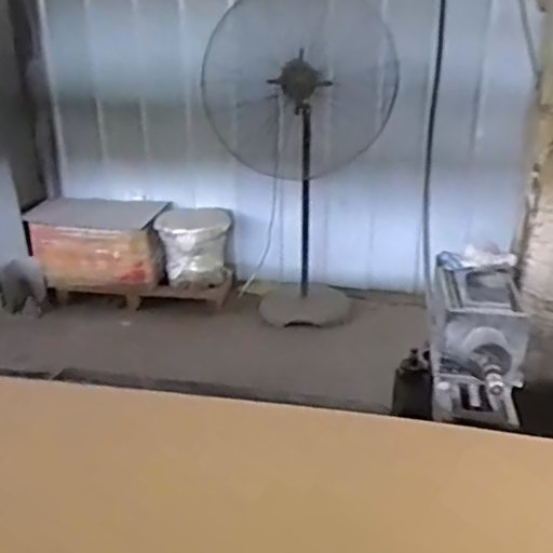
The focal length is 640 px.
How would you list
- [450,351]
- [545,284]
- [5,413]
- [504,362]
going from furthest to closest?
[545,284] → [450,351] → [504,362] → [5,413]

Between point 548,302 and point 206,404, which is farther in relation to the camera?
point 548,302

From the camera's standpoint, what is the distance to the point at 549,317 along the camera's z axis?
1.33 meters

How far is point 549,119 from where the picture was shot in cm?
119.0

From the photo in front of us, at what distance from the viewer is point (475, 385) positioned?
1206mm

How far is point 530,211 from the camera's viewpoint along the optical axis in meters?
1.27

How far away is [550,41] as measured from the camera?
1149mm

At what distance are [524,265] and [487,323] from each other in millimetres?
248

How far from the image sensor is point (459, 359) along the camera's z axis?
1.16 m

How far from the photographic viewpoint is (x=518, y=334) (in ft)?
3.62

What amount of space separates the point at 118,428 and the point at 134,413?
6.4 centimetres

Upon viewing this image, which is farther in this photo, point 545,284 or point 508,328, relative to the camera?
point 545,284

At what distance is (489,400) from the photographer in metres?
1.17

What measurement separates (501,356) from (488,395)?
135 millimetres

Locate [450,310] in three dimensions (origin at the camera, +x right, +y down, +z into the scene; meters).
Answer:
(0.308, 0.060, 1.138)

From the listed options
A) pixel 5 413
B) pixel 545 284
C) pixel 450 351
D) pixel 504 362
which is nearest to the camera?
pixel 5 413

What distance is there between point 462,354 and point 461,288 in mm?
120

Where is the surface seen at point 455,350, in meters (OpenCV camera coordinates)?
(0.322, 0.134, 1.161)

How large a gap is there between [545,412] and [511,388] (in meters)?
0.23

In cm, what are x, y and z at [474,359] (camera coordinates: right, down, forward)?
(33.4, 14.0, 108.7)

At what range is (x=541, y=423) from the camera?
1380mm

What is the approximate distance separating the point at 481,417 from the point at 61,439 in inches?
28.54

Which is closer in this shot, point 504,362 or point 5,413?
point 5,413
